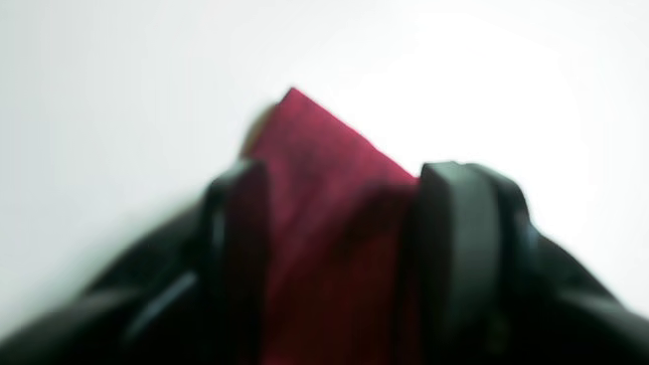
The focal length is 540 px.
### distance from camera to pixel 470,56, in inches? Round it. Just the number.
6

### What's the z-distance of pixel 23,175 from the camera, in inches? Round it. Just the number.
4

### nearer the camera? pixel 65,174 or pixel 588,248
pixel 65,174

